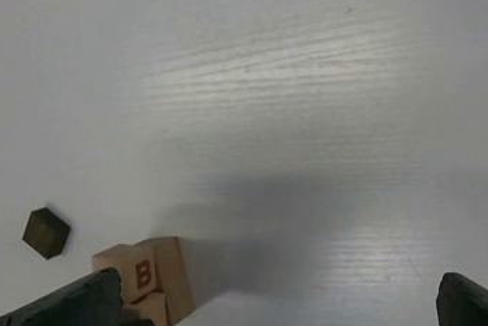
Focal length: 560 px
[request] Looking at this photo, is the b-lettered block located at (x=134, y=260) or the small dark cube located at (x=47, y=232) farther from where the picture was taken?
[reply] small dark cube
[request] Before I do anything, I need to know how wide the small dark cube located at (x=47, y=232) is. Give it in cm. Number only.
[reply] 3.5
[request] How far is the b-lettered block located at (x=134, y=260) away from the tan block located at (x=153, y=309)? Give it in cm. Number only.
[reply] 3.7
